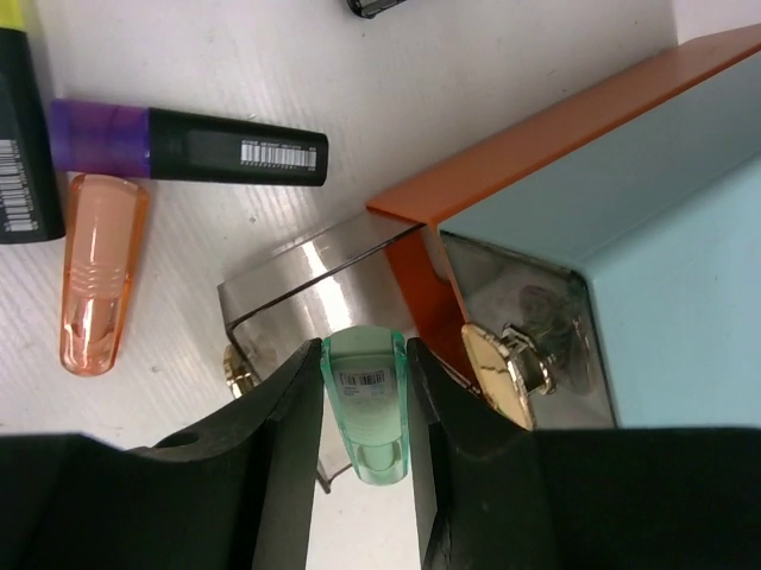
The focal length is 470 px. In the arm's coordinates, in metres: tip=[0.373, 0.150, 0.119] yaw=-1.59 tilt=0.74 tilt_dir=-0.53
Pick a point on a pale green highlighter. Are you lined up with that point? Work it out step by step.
Pale green highlighter: pixel (365, 398)
Where the gripper would land if lowered straight down: (366, 348)
Offset right in the image ≈ -0.003 m
Offset up in the image ≈ -0.014 m
Image right, in the arm's axes = (cos(yaw), sin(yaw)) = (cos(-1.59), sin(-1.59)) = (-0.019, -1.000)
Image up, in the arm's axes = (-sin(yaw), cos(yaw)) = (1.000, -0.019)
Move = offset right × image right + offset up × image up = -0.003 × (-0.019, -1.000) + (-0.014) × (1.000, -0.019) = (-0.014, 0.003) m
New position = tip + move = (0.373, 0.150) + (-0.014, 0.003) = (0.359, 0.153) m
Length of the move = √((-0.014)² + 0.003²) = 0.014 m
Lined up (within 0.02 m)? 0.014 < 0.02, so yes
